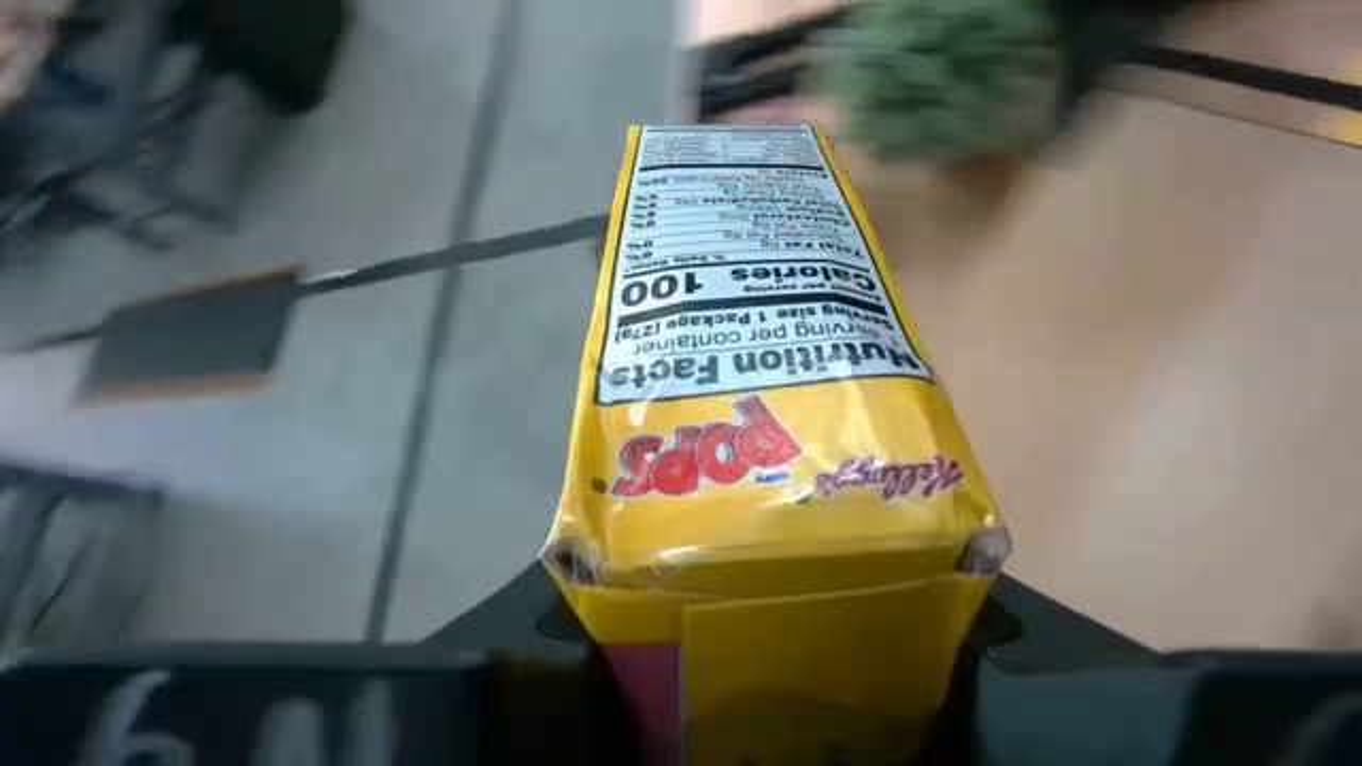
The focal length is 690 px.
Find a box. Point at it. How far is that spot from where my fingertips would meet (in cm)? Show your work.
Where the fingertips would meet: at (749, 509), depth: about 11.0 cm
Box: at (777, 607), depth: about 5.6 cm
Forward = object depth - fingertip depth = 5.6 - 11.0 = -5.4 cm
Right of the fingertips: about -0.3 cm
Down from the fingertips: about -0.1 cm
Distance = sqrt(forward^2 + right^2 + down^2) = sqrt((-5.4)^2 + (-0.3)^2 + (-0.1)^2) = 5.4 cm
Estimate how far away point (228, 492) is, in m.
2.266
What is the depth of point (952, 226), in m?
0.485
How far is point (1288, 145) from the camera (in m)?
0.312
